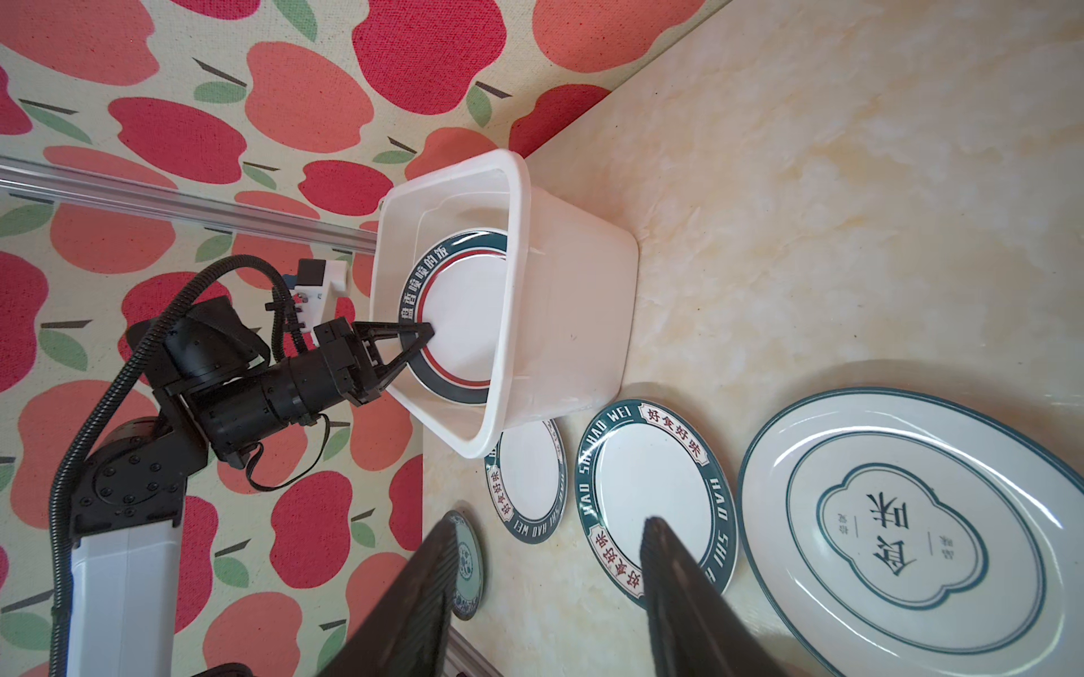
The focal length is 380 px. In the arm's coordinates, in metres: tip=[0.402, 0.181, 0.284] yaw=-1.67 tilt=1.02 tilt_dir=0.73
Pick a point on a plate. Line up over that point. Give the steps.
Plate: pixel (649, 471)
Going straight down, the gripper lands at: (833, 438)
Error right in the picture ≈ -0.156 m
Error up in the picture ≈ -0.046 m
Picture right, in the arm's axes = (cos(yaw), sin(yaw)) = (cos(-1.67), sin(-1.67)) = (-0.099, -0.995)
Picture up, in the arm's axes = (-sin(yaw), cos(yaw)) = (0.995, -0.099)
Move = error right * picture right + error up * picture up = -0.156 * (-0.099, -0.995) + (-0.046) * (0.995, -0.099) = (-0.030, 0.160) m
New position = tip + move = (0.402, 0.181) + (-0.030, 0.160) = (0.372, 0.341) m
Distance to move = sqrt((-0.030)^2 + 0.160^2) = 0.163 m
Lined up before moving (within 0.02 m)? 0.163 >= 0.02, so no
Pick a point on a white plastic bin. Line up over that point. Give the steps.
White plastic bin: pixel (569, 283)
Going straight down, the gripper lands at: (833, 438)
Error right in the picture ≈ -0.151 m
Error up in the picture ≈ 0.115 m
Picture right, in the arm's axes = (cos(yaw), sin(yaw)) = (cos(-1.67), sin(-1.67)) = (-0.099, -0.995)
Picture up, in the arm's axes = (-sin(yaw), cos(yaw)) = (0.995, -0.099)
Move = error right * picture right + error up * picture up = -0.151 * (-0.099, -0.995) + 0.115 * (0.995, -0.099) = (0.129, 0.139) m
New position = tip + move = (0.402, 0.181) + (0.129, 0.139) = (0.531, 0.320) m
Distance to move = sqrt(0.129^2 + 0.139^2) = 0.190 m
Lined up before moving (within 0.02 m)? 0.190 >= 0.02, so no
